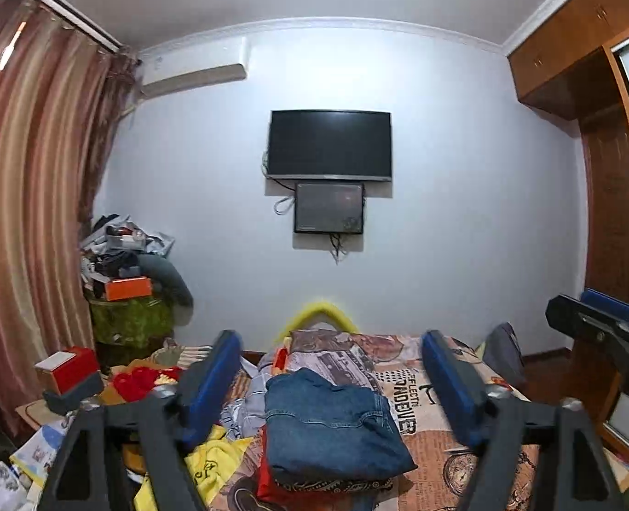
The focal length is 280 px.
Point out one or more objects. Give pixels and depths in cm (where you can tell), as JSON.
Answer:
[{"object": "red garment", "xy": [268, 479]}, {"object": "curtain", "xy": [22, 240]}, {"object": "TV", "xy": [331, 146], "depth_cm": 154.7}, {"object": "red plush toy", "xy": [140, 383], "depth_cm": 56.1}, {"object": "yellow garment", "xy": [206, 466], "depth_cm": 38.8}, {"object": "wooden wardrobe", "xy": [607, 194]}]

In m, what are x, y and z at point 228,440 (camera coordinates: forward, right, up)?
(0.535, -0.207, -0.427)

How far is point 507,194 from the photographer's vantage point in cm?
157.2

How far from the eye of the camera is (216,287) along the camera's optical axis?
171.7 centimetres

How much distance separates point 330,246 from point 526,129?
1.747m

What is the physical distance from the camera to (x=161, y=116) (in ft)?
5.440

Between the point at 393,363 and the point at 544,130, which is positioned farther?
the point at 544,130

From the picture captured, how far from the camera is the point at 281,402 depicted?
1.498ft

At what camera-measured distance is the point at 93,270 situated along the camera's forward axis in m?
1.354

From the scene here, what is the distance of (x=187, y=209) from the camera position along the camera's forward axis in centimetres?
169.3

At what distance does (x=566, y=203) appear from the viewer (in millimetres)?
1542

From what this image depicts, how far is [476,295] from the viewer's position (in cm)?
163.3

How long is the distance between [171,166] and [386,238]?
149.0 centimetres

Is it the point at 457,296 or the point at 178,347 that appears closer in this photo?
the point at 178,347

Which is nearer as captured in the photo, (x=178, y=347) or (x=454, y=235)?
(x=178, y=347)

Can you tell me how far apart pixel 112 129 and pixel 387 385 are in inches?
92.99

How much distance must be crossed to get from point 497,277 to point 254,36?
2.433 metres

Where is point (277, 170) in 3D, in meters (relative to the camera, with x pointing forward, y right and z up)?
(1.572, -0.218, 0.489)
